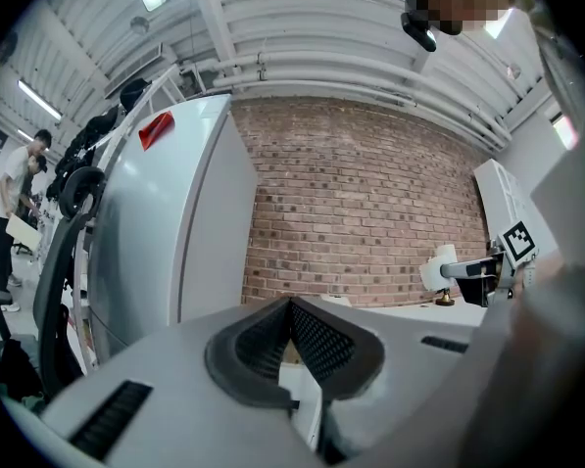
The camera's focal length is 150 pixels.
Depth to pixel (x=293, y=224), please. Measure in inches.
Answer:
34.8 in
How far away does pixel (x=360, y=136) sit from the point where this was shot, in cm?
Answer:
99.0 cm
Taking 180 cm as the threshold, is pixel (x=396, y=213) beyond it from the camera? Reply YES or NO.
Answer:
NO
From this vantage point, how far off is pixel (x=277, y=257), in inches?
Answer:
33.6 in
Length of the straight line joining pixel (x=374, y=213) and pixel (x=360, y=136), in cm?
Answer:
65.8 cm
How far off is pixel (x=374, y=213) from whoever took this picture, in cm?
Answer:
88.0 cm
